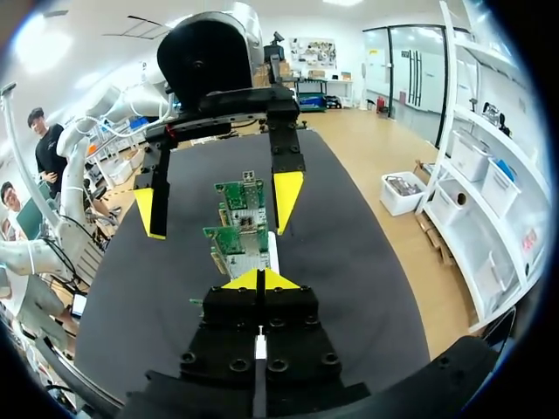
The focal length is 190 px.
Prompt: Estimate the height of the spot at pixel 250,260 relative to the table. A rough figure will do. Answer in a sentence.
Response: Relative to the table, the height of the spot at pixel 250,260 is 9 centimeters.

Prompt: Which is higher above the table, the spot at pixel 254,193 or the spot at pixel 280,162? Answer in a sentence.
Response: Of the spot at pixel 254,193 and the spot at pixel 280,162, the spot at pixel 280,162 is higher.

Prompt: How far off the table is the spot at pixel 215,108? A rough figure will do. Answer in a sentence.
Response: Measured up from the table, the spot at pixel 215,108 is at 25 centimeters.

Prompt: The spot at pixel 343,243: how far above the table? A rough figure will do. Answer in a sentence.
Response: Relative to the table, the height of the spot at pixel 343,243 is 0 centimeters.

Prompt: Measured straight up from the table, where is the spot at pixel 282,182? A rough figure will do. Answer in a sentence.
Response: Measured up from the table, the spot at pixel 282,182 is at 21 centimeters.

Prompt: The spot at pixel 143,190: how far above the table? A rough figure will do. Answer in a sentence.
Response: The spot at pixel 143,190 is 22 centimeters above the table.

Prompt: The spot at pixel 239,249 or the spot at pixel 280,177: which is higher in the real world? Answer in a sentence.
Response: Of the spot at pixel 239,249 and the spot at pixel 280,177, the spot at pixel 280,177 is higher.

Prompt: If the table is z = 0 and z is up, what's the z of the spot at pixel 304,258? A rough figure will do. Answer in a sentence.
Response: The spot at pixel 304,258 is 0 centimeters above the table.

